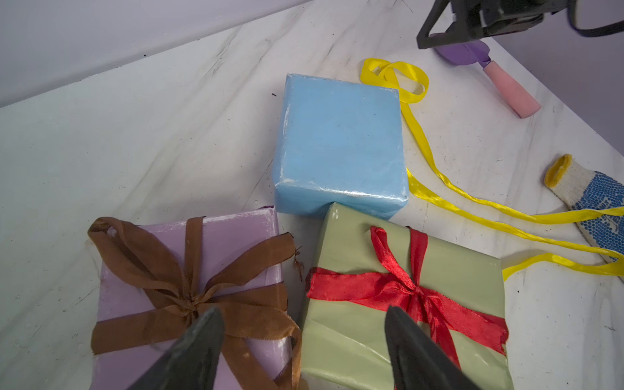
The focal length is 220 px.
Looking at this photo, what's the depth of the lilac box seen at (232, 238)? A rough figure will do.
Around 18 centimetres.
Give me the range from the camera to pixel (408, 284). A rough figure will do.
Roughly 19 centimetres from the viewpoint.
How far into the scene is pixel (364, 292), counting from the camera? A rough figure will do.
I'd estimate 19 centimetres.
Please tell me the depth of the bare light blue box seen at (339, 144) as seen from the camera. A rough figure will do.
That's 23 centimetres.
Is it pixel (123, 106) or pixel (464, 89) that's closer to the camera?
Should be pixel (123, 106).
